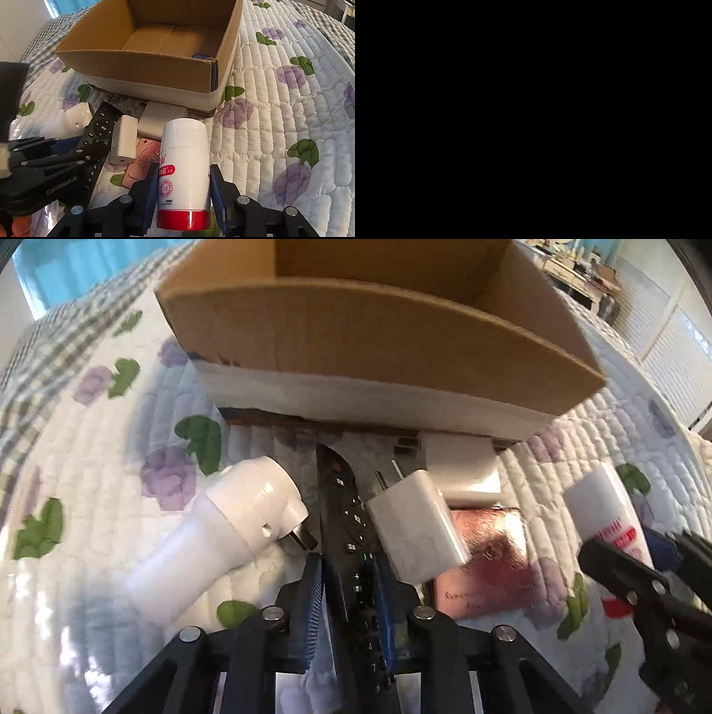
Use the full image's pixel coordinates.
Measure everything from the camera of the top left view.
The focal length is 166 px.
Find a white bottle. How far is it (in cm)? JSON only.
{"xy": [184, 172], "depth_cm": 9.6}
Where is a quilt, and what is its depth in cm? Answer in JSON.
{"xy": [305, 119], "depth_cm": 14.5}
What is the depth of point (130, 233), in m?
0.062
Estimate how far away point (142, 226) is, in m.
0.062
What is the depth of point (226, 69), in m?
0.166
